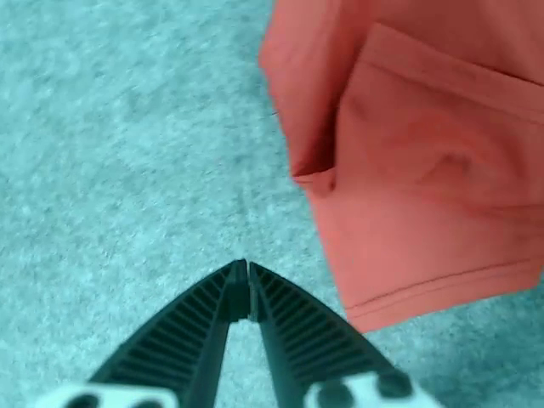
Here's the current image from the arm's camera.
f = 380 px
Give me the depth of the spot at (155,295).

About 24.3 cm

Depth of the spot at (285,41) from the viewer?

About 18.9 cm

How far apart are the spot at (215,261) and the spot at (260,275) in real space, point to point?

About 11.7 cm

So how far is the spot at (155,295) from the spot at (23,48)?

About 16.8 cm

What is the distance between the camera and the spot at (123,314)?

About 24.9 cm

